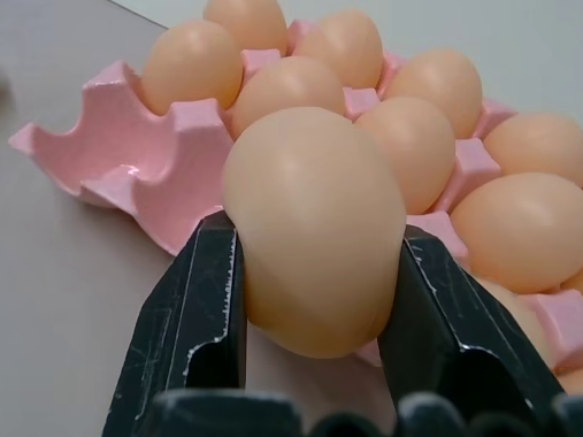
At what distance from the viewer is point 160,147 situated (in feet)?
0.578

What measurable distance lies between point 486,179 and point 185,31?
0.426 feet

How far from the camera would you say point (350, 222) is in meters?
0.078

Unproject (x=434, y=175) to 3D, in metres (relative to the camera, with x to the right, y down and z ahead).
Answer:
(0.049, -0.015, 0.157)

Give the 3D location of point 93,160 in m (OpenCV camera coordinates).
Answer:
(-0.075, -0.022, 0.169)

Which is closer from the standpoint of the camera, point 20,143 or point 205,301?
point 205,301

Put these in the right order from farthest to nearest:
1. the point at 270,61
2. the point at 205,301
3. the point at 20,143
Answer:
the point at 270,61 > the point at 20,143 > the point at 205,301

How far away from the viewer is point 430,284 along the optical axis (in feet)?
0.237

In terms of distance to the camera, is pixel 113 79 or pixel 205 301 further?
pixel 113 79

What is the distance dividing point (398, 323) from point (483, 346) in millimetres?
17

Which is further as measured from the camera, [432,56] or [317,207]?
[432,56]

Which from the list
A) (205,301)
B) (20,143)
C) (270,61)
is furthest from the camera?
(270,61)

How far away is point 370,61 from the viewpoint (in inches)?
7.76

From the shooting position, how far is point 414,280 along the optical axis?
7.5cm

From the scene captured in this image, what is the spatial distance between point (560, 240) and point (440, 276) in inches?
3.72

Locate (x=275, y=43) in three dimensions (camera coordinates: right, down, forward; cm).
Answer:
(-0.7, -8.2, 20.7)

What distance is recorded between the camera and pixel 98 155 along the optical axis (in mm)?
171

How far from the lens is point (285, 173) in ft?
0.267

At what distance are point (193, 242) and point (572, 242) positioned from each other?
125mm

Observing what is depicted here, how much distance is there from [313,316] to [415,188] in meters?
0.091

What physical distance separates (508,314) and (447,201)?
0.099 metres

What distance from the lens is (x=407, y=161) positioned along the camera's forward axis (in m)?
0.155

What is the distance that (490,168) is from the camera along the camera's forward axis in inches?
6.61
